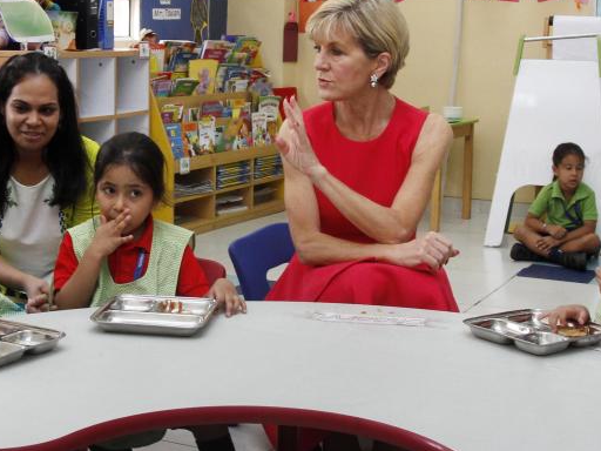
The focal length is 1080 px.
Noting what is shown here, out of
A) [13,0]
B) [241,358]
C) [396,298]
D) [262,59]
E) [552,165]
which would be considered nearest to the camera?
[241,358]

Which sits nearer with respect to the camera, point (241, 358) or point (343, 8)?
point (241, 358)

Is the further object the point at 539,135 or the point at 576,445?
the point at 539,135

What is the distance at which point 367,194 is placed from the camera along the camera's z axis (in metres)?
2.59

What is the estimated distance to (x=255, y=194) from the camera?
6256 millimetres

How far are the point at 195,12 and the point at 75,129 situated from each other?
400 centimetres

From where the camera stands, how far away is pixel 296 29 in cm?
667

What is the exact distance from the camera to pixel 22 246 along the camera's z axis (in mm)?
2510

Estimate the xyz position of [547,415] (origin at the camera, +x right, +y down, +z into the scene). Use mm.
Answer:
(332, 254, 1452)

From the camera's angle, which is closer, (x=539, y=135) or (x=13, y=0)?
(x=13, y=0)

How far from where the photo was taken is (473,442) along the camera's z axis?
4.43 ft

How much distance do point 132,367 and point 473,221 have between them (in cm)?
474

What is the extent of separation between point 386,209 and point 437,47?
4011 millimetres

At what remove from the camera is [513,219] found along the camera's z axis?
20.1 ft

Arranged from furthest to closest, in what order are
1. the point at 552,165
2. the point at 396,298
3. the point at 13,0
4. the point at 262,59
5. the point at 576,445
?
the point at 262,59
the point at 552,165
the point at 13,0
the point at 396,298
the point at 576,445

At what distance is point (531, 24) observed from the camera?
19.8 ft

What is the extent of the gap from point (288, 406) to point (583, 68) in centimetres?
436

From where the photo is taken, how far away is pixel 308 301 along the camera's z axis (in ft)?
7.73

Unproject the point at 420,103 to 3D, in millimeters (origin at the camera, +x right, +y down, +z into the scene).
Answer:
(722, -729, 6449)

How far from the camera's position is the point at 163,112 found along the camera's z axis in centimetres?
539

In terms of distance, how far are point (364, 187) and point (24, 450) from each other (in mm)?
1416

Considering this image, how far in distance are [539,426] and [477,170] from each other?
16.7 feet

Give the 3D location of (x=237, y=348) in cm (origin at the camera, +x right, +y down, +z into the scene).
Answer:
(-10, 20, 174)
